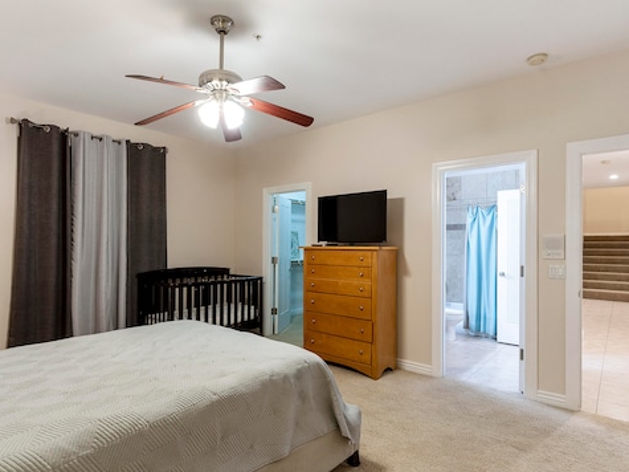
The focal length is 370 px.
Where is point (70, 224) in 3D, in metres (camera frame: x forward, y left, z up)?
(3.69, 2.47, 0.11)

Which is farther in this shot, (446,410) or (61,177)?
(61,177)

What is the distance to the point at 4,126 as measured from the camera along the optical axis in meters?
3.40

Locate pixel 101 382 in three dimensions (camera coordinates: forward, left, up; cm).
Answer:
(156, 93, -64)

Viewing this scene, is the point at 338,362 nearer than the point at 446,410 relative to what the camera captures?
No

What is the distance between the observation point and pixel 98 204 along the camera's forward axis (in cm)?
392

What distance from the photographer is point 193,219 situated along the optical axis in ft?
16.1

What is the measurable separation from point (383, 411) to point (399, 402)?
0.23m

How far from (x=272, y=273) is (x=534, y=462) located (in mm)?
3551

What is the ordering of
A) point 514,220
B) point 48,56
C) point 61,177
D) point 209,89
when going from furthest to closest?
point 514,220 → point 61,177 → point 48,56 → point 209,89

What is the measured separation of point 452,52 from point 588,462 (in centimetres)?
274

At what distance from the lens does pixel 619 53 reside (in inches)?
108

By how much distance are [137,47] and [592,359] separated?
17.2 ft

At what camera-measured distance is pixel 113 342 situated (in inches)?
85.5

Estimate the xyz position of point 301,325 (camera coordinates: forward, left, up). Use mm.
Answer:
(5676, 216, -1387)

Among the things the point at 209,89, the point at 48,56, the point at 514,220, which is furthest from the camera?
the point at 514,220

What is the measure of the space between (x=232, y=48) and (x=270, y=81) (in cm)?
79

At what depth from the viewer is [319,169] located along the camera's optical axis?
14.5 ft

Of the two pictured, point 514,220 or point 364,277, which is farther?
point 514,220

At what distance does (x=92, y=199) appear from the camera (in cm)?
386

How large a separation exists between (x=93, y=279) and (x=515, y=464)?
3.97 meters

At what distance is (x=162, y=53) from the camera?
270cm

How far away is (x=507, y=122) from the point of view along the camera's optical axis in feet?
10.5
